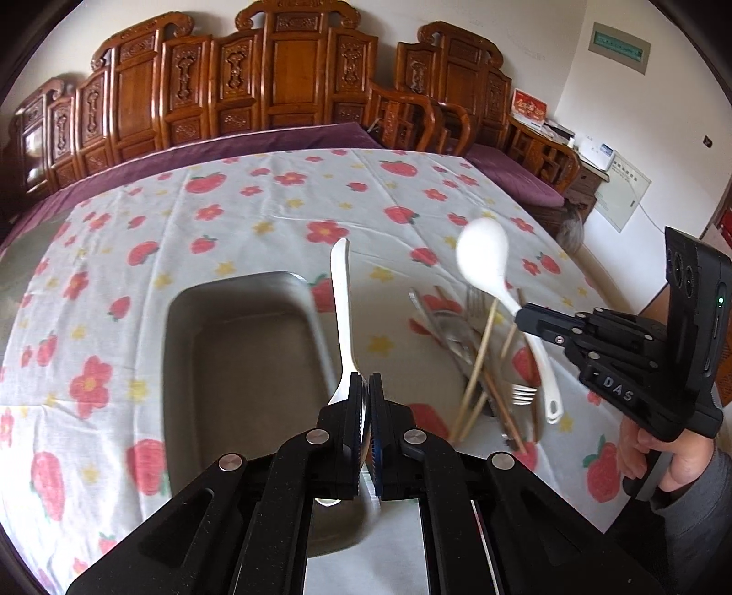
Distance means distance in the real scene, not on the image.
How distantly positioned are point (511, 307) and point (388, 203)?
0.296m

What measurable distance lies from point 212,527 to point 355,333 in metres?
0.229

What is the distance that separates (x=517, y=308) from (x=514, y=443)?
5.07 inches

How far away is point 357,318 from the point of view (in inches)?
10.86

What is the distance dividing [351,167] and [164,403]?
0.501 meters

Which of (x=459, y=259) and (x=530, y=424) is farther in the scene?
(x=530, y=424)

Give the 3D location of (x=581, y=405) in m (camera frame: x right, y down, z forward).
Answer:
(0.254, 0.110, 0.245)

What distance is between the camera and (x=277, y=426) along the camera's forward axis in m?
0.200

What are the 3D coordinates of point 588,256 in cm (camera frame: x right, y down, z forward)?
(145.4, -35.6, 139.0)

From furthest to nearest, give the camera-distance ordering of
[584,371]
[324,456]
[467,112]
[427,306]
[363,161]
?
[467,112] > [363,161] > [427,306] > [584,371] > [324,456]

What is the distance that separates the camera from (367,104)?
0.981 meters

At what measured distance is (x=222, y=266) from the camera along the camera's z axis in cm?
29.4

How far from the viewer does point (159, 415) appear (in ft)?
0.595

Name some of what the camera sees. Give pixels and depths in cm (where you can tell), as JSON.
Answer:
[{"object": "strawberry-print cloth", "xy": [256, 215], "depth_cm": 36.0}, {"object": "white spoon", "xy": [341, 298]}, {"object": "grey metal tray", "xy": [238, 362], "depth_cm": 22.6}]

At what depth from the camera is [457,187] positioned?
0.515 m

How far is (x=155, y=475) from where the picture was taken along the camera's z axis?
0.149 meters

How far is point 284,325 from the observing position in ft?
0.838

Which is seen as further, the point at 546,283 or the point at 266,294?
the point at 546,283
